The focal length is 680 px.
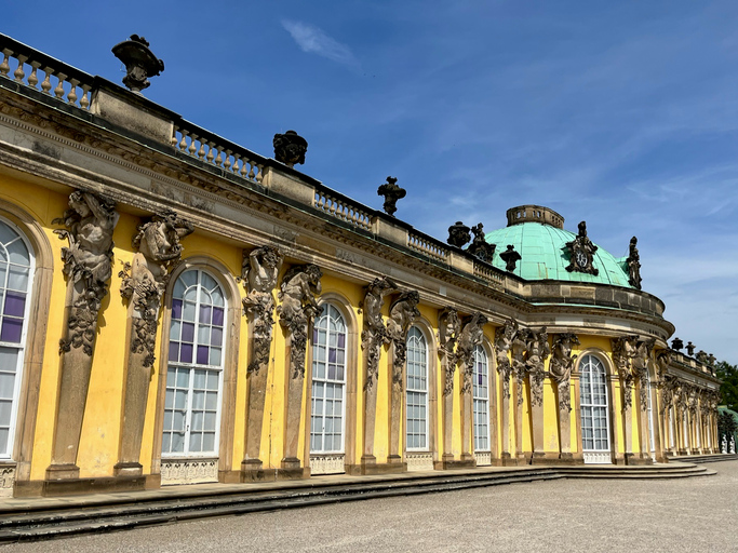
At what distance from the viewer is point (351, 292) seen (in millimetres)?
19082

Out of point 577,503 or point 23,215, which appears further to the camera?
point 577,503

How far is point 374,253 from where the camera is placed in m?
19.6

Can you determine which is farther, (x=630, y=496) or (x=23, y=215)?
(x=630, y=496)

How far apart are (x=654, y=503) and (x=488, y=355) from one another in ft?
31.4

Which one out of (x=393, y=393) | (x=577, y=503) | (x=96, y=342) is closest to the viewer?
(x=96, y=342)

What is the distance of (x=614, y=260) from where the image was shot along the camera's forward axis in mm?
34224

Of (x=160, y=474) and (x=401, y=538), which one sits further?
(x=160, y=474)

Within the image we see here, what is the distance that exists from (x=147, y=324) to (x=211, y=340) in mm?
1973

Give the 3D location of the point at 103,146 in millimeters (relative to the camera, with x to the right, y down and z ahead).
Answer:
(-4966, -2433, 12763)

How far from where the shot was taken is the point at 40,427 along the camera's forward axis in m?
11.7

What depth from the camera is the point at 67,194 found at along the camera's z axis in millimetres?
12525

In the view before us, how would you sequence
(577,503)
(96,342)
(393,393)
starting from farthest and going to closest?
(393,393) → (577,503) → (96,342)

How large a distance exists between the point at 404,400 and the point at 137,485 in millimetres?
9311

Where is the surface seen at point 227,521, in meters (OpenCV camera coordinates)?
(-2.47, 4.27, 11.91)

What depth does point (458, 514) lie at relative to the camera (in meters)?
13.4

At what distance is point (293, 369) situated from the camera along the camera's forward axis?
16.5 meters

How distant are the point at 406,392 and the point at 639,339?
1352 centimetres

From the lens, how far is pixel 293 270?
55.2 ft

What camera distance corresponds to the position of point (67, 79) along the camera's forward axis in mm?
12650

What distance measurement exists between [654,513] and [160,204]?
12299 mm

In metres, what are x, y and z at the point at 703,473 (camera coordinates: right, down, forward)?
(14.08, 8.29, 28.51)

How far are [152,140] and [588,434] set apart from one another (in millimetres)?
22157
